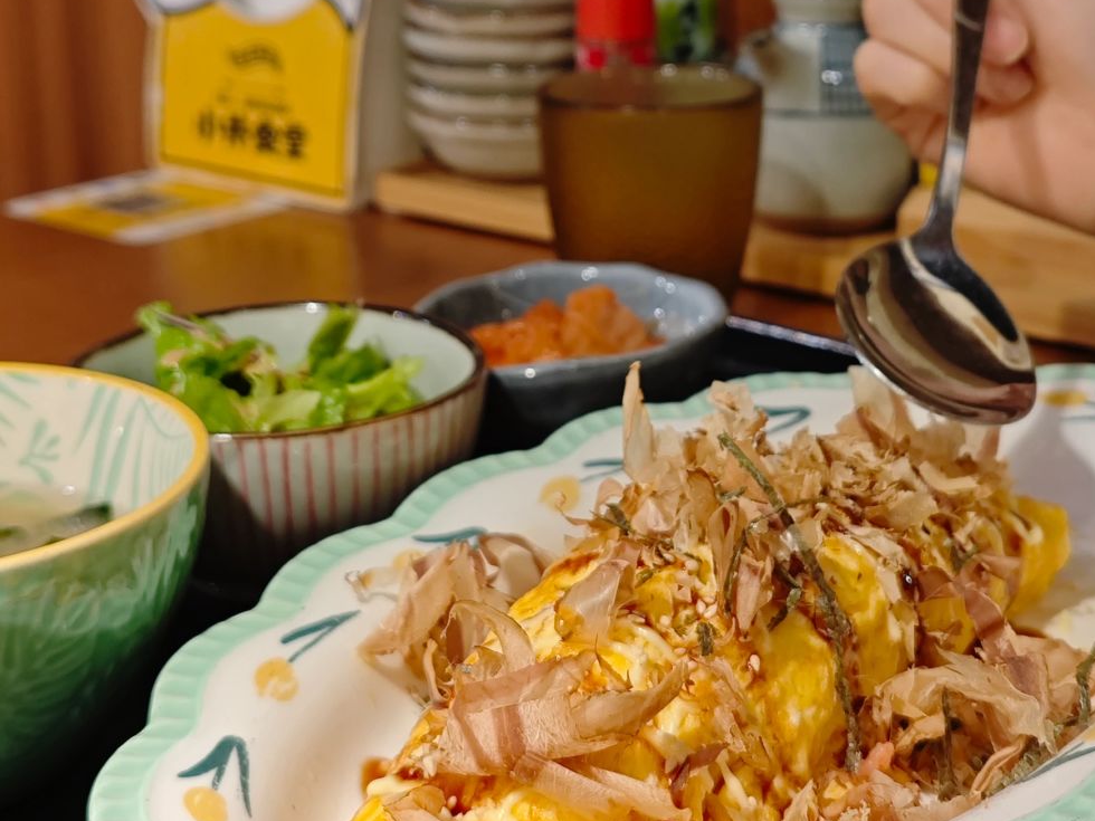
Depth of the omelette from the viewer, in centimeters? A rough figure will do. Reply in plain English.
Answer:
56 centimeters, roughly.
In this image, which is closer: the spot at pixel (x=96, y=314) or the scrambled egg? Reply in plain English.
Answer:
That's the scrambled egg.
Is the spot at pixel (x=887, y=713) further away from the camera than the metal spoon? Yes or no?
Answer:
no
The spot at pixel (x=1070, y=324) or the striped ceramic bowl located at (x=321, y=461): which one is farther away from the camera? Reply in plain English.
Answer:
The spot at pixel (x=1070, y=324) is more distant.
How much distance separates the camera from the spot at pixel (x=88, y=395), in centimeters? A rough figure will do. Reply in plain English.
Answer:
65 centimeters or so.
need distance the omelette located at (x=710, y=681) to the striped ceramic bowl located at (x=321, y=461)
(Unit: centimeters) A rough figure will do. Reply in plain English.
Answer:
Around 14 centimeters.
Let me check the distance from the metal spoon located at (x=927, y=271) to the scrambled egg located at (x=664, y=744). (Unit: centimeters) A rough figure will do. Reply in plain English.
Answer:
Around 24 centimeters.
